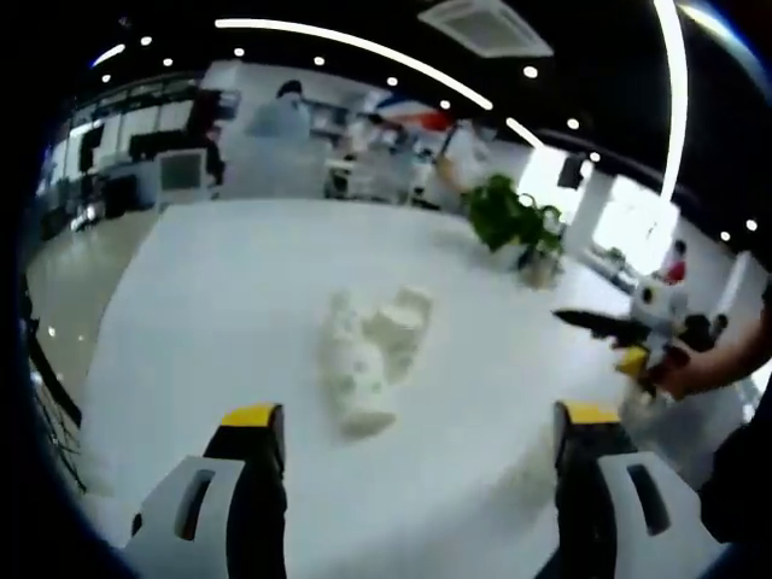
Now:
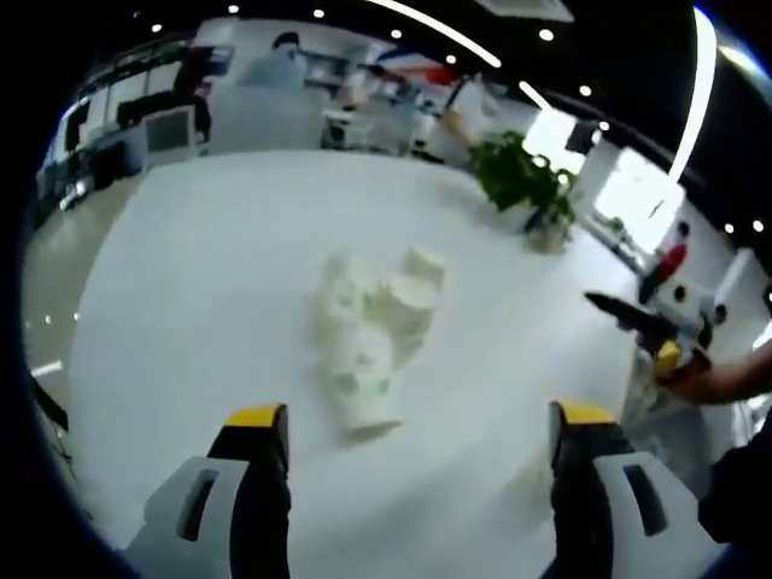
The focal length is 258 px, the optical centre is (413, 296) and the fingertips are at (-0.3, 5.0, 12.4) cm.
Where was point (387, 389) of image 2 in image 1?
[381, 388]
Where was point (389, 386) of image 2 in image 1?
[382, 387]
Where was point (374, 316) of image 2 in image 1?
[372, 339]
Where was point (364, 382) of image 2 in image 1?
[361, 383]
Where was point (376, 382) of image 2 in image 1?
[371, 384]
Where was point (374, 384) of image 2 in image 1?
[369, 384]
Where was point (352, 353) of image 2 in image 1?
[350, 362]
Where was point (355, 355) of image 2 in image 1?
[352, 363]
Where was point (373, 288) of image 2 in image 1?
[371, 317]
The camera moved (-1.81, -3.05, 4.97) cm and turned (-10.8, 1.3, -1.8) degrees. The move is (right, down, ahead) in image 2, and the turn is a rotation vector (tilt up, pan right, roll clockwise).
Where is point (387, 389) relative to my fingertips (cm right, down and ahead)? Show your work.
In image 1: (381, 388)
Lens distortion: small
Corrected for the turn = (381, 388) rotated by (10.8, -1.3, 1.8) degrees = (375, 335)
Shift in y = 335 - 389 = -54 px
Pixels from centre = 335 - 296 = 39 px
Depth = (focal length × move down - pixels from centre × move ahead) / shift = (258 × (-3.05) - 39 × 4.97) / (-54) = (-786.9 - 193.83) / (-54) = -980.73 / (-54) = 18.2 cm
Right of the camera ≈ -1.9 cm
Down from the camera ≈ 6.9 cm
Offset = (right, down, depth) - fingertips = (-1.9, 6.9, 18.2) - (-0.3, 5.0, 12.4) = (-1.6, 1.9, 5.8) cm
If I closed now, would that point be between the fingertips? no
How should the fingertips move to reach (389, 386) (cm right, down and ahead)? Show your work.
In image 1: (382, 387)
Lens distortion: small
Corrected for the turn = (382, 387) rotated by (10.8, -1.3, 1.8) degrees = (376, 334)
Shift in y = 334 - 386 = -52 px
Pixels from centre = 334 - 296 = 38 px
Depth = (focal length × move down - pixels from centre × move ahead) / shift = (258 × (-3.05) - 38 × 4.97) / (-52) = (-786.9 - 188.86) / (-52) = -975.76 / (-52) = 18.8 cm
Right of the camera ≈ -1.8 cm
Down from the camera ≈ 6.9 cm
Offset = (right, down, depth) - fingertips = (-1.8, 6.9, 18.8) - (-0.3, 5.0, 12.4) = (-1.5, 1.9, 6.4) cm
If I closed now, would that point be between the fingertips? no
